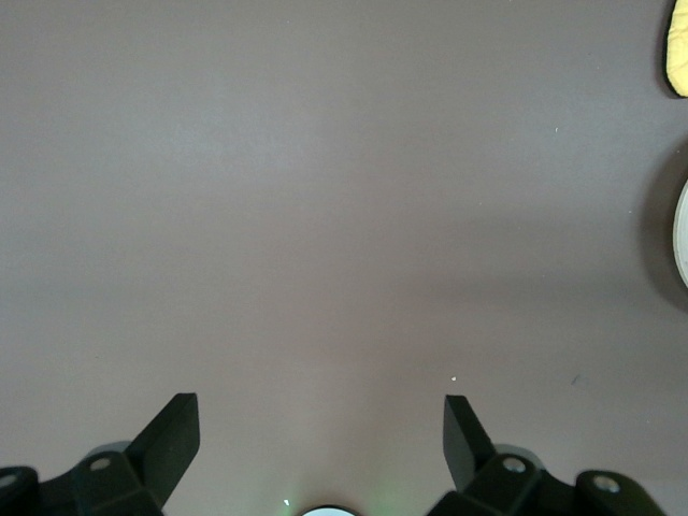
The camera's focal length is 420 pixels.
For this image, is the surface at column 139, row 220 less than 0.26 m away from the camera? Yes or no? No.
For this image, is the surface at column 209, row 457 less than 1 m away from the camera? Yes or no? Yes.
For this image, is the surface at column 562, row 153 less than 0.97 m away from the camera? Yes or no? Yes.
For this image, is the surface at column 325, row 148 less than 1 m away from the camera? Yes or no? Yes.
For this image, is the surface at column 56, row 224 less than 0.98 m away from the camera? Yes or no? Yes.
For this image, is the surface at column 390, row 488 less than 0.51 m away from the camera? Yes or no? No.
